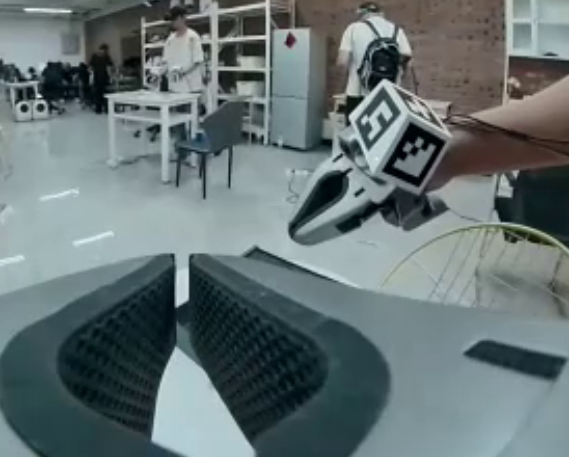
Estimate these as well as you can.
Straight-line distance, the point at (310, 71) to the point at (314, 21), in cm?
103.5 centimetres.
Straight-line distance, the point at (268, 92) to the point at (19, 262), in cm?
401.5 centimetres.
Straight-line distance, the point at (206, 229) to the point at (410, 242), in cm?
162.3 centimetres.
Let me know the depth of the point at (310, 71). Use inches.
162.1 inches.
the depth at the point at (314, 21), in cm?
429.8 centimetres.
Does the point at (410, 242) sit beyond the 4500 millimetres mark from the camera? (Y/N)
N.
